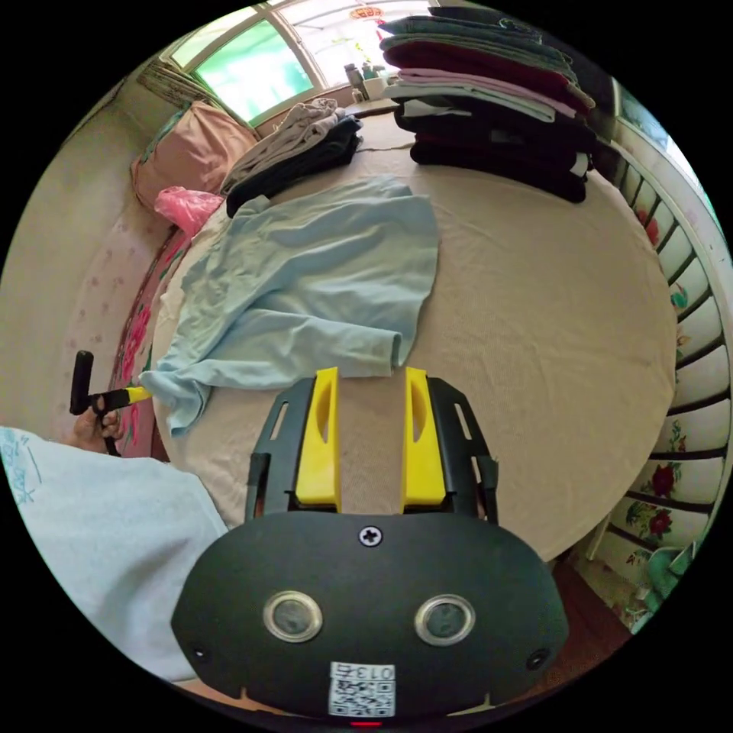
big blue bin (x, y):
not in this picture
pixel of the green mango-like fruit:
not in the image
